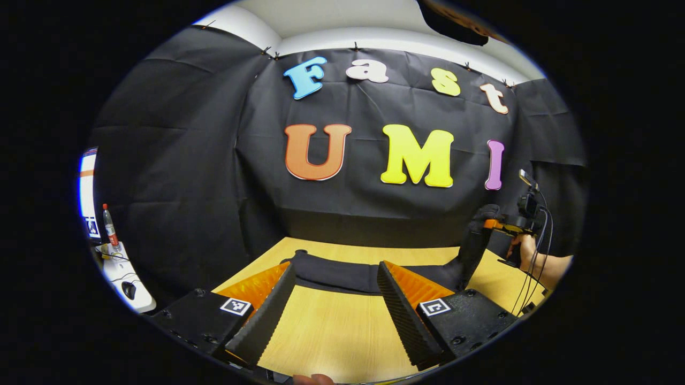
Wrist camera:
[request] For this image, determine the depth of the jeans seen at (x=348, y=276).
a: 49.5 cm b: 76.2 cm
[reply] a
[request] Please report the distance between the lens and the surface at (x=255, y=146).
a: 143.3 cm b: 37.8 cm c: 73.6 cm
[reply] c
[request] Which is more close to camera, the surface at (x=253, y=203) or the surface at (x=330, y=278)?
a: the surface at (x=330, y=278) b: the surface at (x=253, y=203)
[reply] a
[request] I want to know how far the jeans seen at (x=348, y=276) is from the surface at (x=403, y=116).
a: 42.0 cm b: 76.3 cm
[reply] b
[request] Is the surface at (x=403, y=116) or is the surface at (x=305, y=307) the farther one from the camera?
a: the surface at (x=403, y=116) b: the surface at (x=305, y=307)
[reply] a
